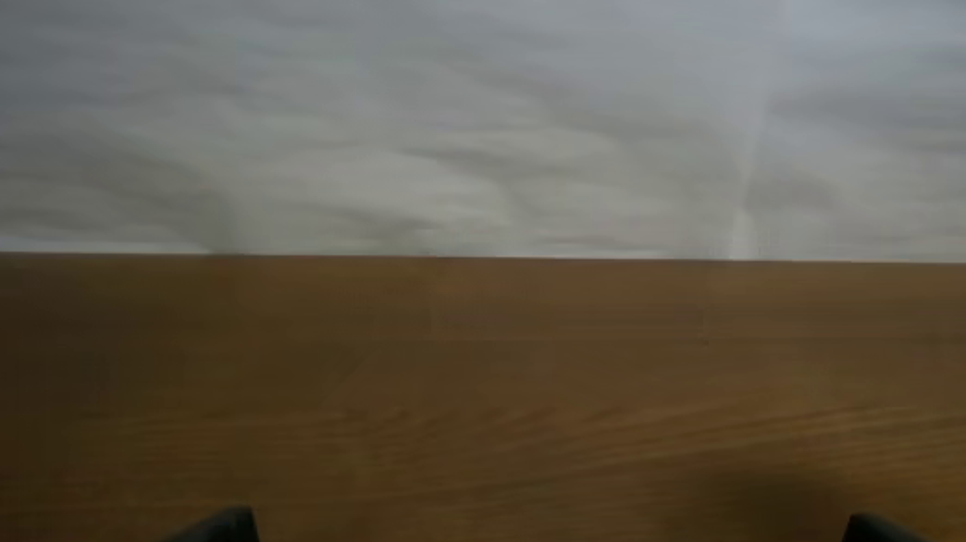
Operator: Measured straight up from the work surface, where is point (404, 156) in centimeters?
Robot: 10.3 cm.
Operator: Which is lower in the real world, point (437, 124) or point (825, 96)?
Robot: Point (437, 124).
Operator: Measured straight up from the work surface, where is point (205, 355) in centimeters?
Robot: 0.0 cm.
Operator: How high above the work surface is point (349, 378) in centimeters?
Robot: 0.0 cm.
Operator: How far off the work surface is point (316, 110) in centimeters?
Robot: 14.4 cm.
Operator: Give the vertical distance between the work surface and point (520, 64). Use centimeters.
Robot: 19.0 cm.
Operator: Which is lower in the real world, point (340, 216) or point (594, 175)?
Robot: Point (340, 216).
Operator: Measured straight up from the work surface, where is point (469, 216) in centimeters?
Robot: 4.2 cm.
